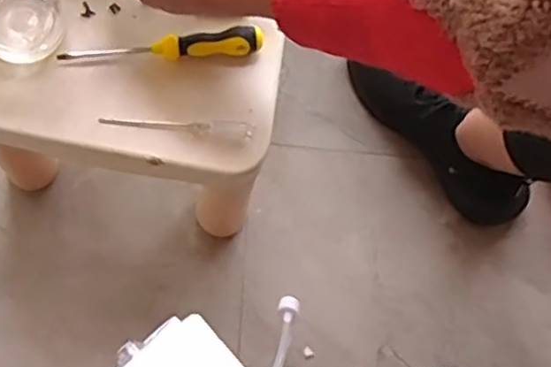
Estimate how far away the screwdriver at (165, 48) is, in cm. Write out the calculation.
Edges: (58, 54), (261, 46)
Actual size across the view ~ 15.9 cm
Size in pixels = sqrt((261 - 58)**2 + (54 - 46)**2) = 203 px
Focal length ~ 660 px
Distance from the camera = focal length * actual size / size in pixels = 660 * 15.9 / 203 = 51.7 cm
